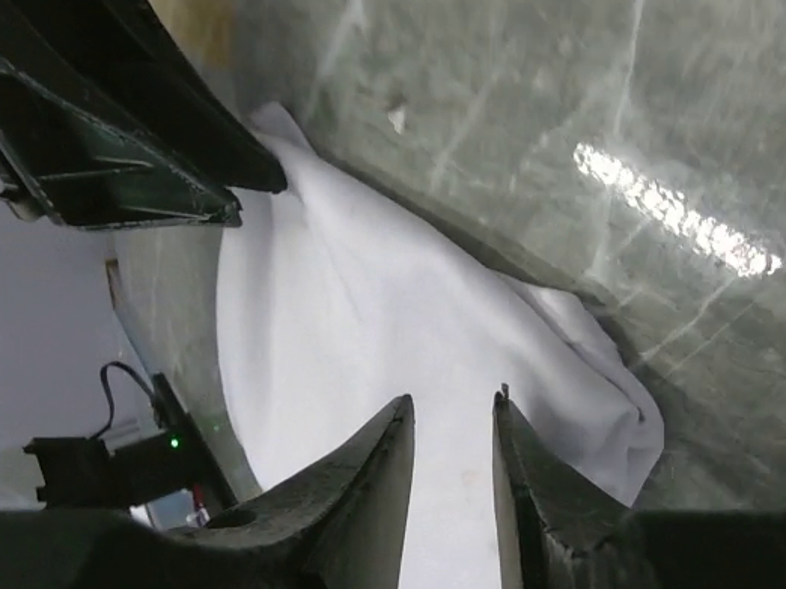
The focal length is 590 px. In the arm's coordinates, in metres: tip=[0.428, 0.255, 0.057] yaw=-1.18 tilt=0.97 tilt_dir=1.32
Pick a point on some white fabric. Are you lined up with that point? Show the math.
White fabric: at (351, 309)
Spot straight below the gripper: (514, 386)
Offset right in the image ≈ -0.092 m
Offset up in the image ≈ 0.000 m
Image right, in the arm's axes = (cos(yaw), sin(yaw)) = (cos(-1.18), sin(-1.18)) = (0.381, -0.925)
Image up, in the arm's axes = (-sin(yaw), cos(yaw)) = (0.925, 0.381)
Move = offset right × image right + offset up × image up = -0.092 × (0.381, -0.925) + 0.000 × (0.925, 0.381) = (-0.035, 0.085) m
Target = tip + move = (0.428, 0.255) + (-0.035, 0.085) = (0.393, 0.340) m
Length of the move = √((-0.035)² + 0.085²) = 0.092 m
Lined up (within 0.02 m)? 0.092 ≥ 0.02, so no
